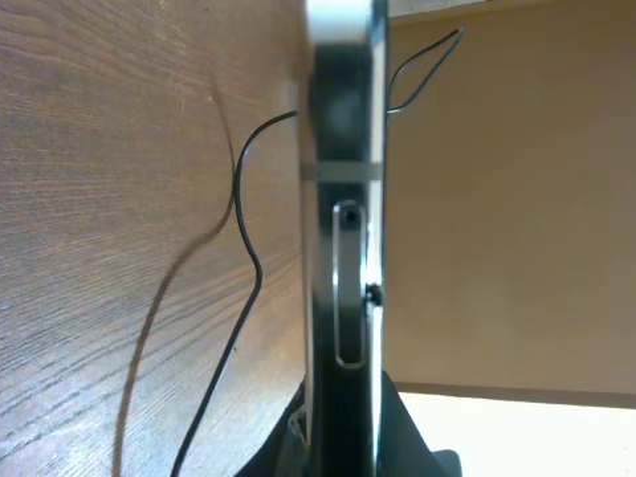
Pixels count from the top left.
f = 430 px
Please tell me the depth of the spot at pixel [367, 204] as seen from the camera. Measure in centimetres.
About 6.0 centimetres
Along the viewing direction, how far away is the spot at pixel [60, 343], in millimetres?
About 200 millimetres
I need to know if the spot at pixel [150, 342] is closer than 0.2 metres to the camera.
No
